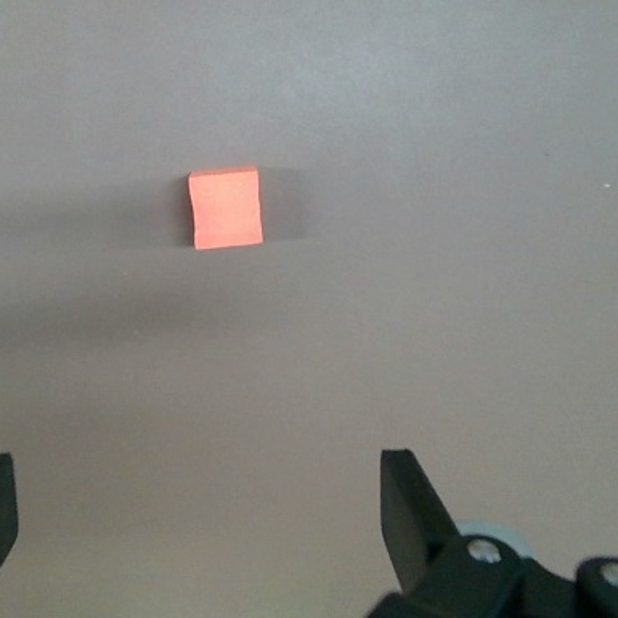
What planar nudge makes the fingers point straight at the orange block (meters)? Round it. 0.00 m to the right, then 0.05 m up
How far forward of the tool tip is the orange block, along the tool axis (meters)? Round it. 0.37 m
